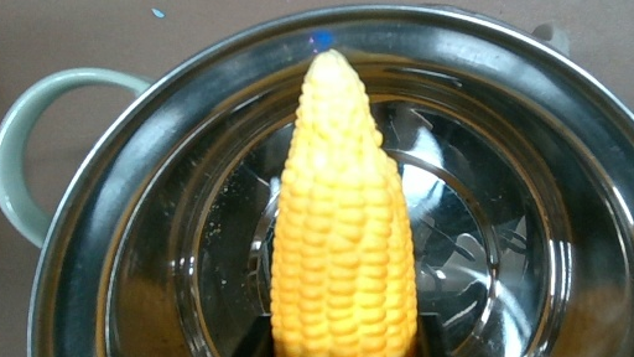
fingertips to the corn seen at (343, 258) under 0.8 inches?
No.

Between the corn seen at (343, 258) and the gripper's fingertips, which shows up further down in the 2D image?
The gripper's fingertips.

